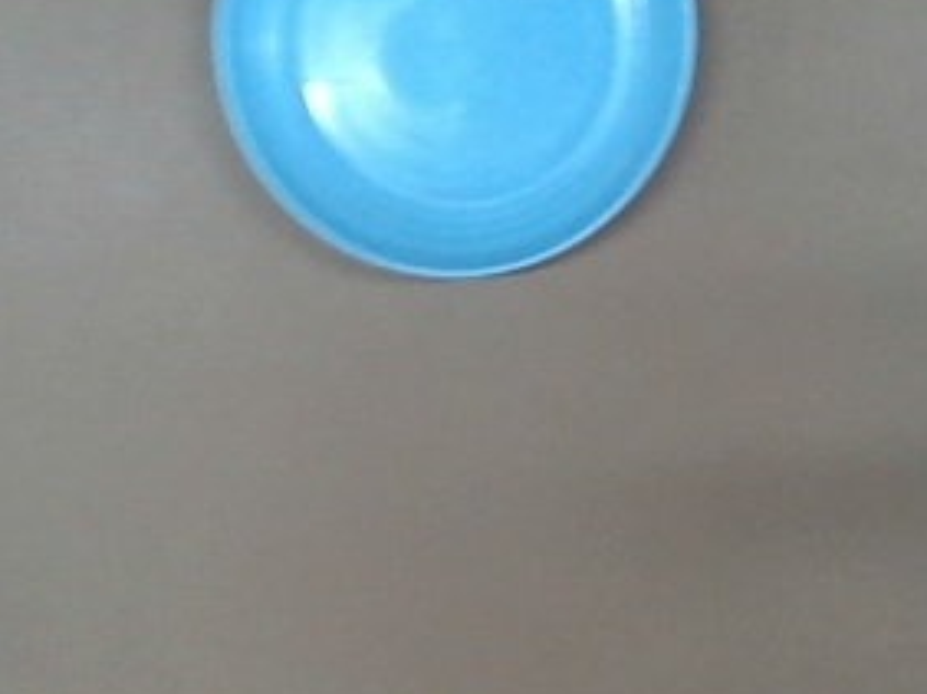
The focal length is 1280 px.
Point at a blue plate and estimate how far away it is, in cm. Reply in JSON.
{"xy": [455, 24], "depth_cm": 55.0}
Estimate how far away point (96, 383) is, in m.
0.583
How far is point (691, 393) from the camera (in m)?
0.577
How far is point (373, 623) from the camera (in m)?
0.598
